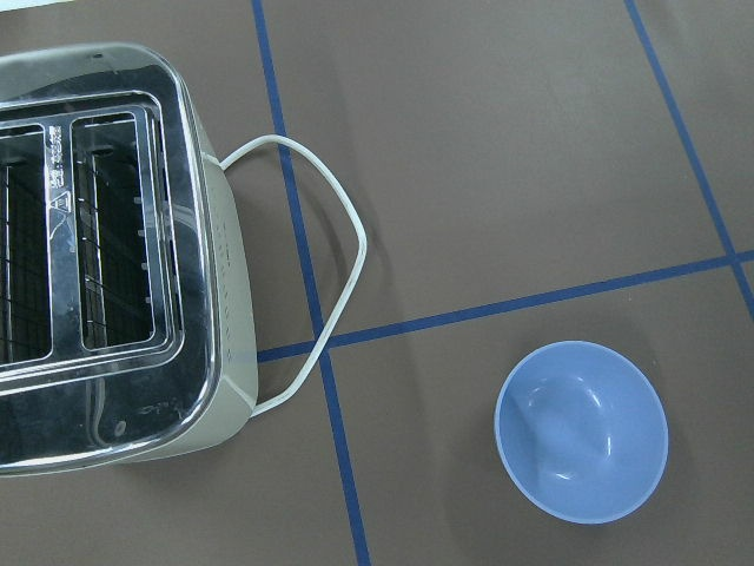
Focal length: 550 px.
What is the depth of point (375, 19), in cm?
57.2
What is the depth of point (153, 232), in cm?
31.5
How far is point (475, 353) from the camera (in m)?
0.487
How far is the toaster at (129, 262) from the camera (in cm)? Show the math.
Real size ≈ 24.5 cm
Edges: (129, 45), (129, 460)
Size in pixels = 460 − 45 = 415 px
Depth = focal length × real size / size in pixels = 550 × 24.5 / 415 = 32.5 cm
